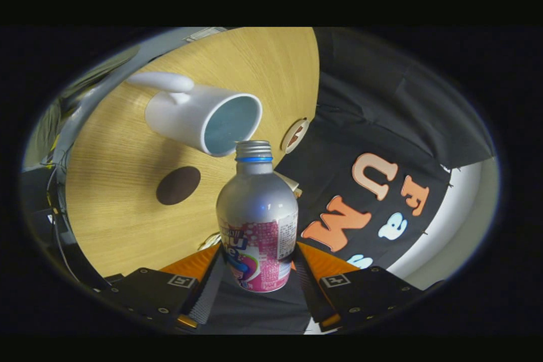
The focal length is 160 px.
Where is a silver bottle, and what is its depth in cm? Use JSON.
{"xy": [256, 211], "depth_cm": 10.6}
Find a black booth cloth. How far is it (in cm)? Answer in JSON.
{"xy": [382, 125], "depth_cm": 70.7}
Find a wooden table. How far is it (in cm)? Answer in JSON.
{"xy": [130, 221], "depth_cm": 19.1}
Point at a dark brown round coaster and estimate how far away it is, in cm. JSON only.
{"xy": [178, 185], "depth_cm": 26.2}
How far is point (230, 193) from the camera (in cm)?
11.5
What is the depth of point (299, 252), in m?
0.12
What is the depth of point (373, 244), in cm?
71.2
